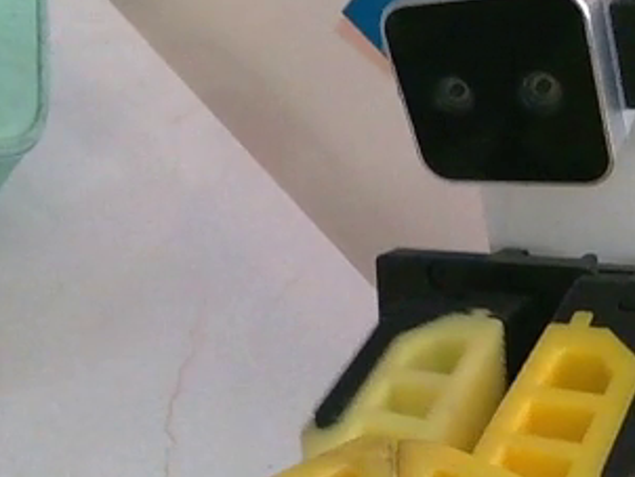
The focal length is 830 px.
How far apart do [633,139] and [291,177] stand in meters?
0.627

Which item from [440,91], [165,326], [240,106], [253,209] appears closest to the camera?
[440,91]

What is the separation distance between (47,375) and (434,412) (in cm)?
34.4

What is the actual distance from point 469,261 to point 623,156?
0.126ft

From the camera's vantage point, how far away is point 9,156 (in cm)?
40.0

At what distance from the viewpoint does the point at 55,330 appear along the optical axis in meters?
0.461

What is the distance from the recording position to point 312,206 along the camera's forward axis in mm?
775

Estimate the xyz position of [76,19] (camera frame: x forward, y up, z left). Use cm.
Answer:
(69.3, 18.2, 20.0)

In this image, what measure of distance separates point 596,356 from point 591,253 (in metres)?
0.045

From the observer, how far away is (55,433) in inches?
16.48

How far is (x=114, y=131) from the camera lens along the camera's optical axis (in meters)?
0.617

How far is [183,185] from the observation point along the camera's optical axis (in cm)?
62.4

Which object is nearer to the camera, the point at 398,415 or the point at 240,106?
the point at 398,415

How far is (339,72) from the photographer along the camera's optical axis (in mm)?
734

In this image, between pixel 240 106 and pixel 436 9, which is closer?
pixel 436 9

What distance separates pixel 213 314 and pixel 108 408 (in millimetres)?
115

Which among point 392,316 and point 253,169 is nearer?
point 392,316

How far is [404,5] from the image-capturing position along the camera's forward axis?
15.5 cm

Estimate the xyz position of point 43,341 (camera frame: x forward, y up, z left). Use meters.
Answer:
(0.452, -0.053, 0.143)

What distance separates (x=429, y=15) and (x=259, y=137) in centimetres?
63.7

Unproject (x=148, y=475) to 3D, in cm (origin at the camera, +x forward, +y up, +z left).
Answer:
(43.4, -11.9, 8.5)

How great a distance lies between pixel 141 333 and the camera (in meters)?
0.498

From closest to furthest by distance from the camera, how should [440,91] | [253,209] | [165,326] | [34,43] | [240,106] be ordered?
[440,91], [34,43], [165,326], [253,209], [240,106]
